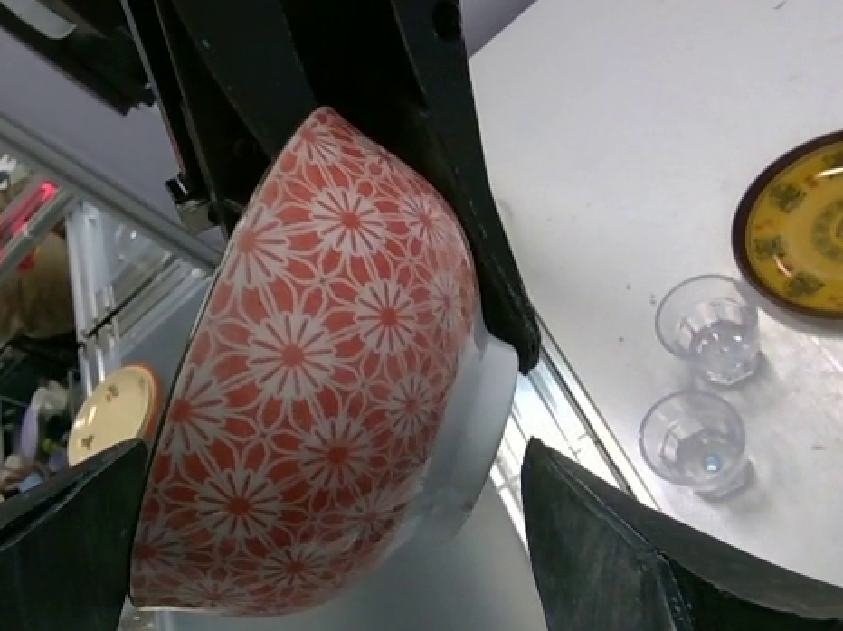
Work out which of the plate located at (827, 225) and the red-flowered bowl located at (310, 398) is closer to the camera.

the red-flowered bowl

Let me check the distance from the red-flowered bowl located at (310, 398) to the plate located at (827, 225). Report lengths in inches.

approximately 21.4 inches

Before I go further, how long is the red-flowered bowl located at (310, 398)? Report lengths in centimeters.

approximately 9.4 centimeters

